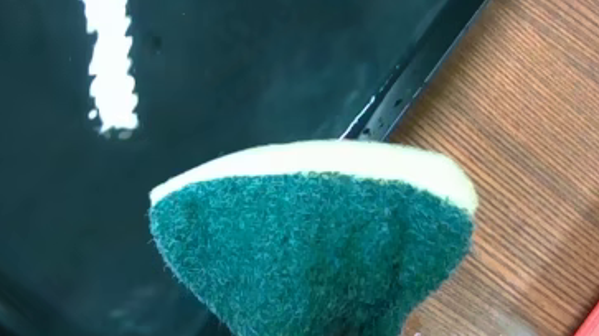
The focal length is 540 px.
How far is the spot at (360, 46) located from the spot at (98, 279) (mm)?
142 millimeters.
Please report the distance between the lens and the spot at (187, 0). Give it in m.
0.219 meters.
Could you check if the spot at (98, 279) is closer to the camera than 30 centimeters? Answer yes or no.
Yes.
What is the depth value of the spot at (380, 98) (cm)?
22.2 centimeters.
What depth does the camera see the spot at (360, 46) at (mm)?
225 millimeters.
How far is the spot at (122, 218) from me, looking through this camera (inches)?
8.4 inches.
